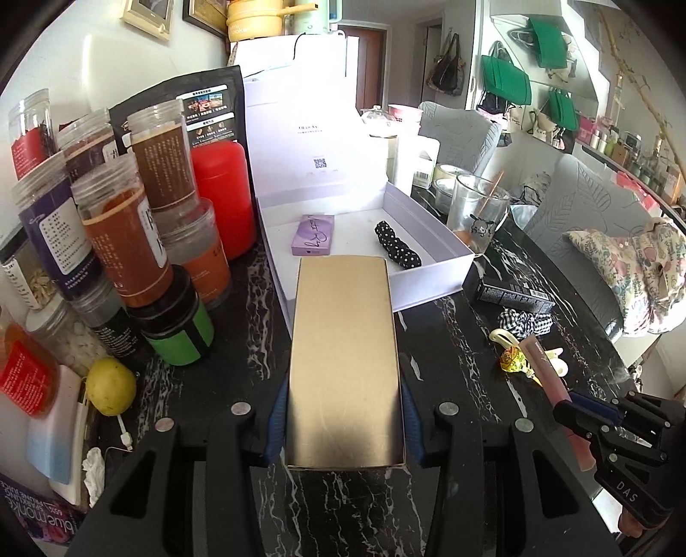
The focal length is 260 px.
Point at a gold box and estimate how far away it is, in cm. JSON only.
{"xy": [344, 422], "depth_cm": 8.9}
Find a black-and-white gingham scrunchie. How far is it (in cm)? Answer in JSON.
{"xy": [522, 324], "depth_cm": 24.7}
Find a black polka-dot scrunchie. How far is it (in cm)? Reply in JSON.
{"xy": [398, 250], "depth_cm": 33.3}
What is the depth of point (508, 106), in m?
1.333
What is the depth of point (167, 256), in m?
0.211
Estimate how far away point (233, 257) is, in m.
0.339
